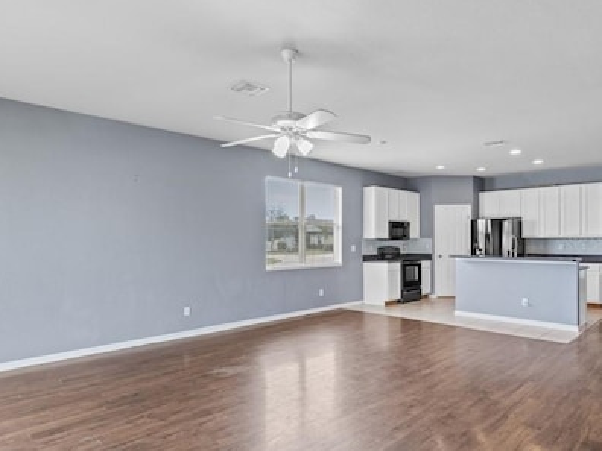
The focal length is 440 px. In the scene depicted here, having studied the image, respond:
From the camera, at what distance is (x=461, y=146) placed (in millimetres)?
6499

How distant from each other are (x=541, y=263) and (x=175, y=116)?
17.7ft

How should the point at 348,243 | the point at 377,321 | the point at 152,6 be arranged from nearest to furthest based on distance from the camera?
the point at 152,6, the point at 377,321, the point at 348,243

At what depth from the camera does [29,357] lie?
4.78m

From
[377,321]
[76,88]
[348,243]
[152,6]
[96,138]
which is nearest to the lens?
[152,6]

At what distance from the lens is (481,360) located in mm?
4551

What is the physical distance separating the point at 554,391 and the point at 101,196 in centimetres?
509

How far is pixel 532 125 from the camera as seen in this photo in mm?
5240

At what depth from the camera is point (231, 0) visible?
8.80 feet

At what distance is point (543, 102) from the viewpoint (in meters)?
4.37

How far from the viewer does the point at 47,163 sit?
16.3ft

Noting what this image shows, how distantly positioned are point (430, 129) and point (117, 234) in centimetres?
403

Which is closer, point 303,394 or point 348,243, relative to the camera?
point 303,394

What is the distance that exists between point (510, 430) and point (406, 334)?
2.99 m

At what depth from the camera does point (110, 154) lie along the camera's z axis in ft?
17.8

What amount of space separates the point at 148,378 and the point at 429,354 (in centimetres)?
295

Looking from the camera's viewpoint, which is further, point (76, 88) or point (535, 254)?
point (535, 254)

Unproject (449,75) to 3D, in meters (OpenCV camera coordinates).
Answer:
(1.26, -1.27, 3.72)

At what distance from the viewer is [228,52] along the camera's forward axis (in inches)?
134

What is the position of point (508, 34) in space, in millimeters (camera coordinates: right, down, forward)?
(1412, -1294, 2952)

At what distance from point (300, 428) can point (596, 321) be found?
5.78m

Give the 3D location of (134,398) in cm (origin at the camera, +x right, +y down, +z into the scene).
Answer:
(-137, 145, 375)

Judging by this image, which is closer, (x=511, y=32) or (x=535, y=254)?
(x=511, y=32)
